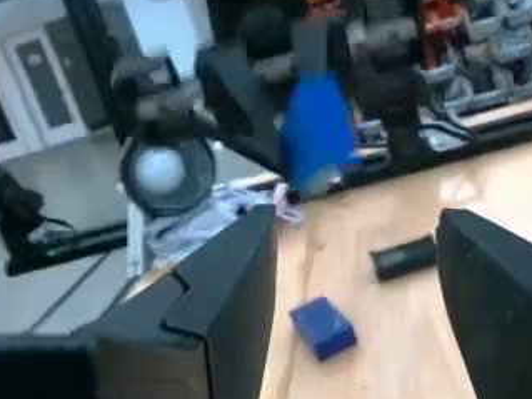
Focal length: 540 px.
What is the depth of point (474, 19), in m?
2.217
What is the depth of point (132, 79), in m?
0.703
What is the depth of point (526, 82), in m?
2.230
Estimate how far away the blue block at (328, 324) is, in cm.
42.5
